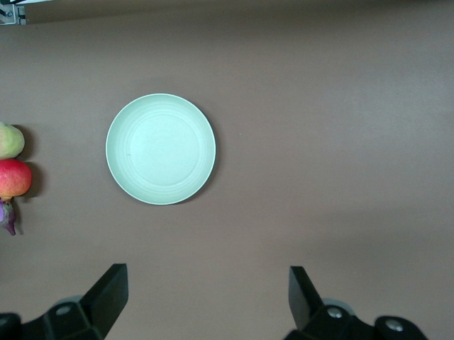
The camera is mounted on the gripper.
Question: What lateral correction lines the TCP up with the pale green plate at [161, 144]? (Unit: centimeters) Tell me briefly.
Answer: For the pale green plate: 12.7 centimetres left.

Question: Teleop check — nudging the hand 70 centimetres forward, would it still be short of the pale green plate?
Answer: no

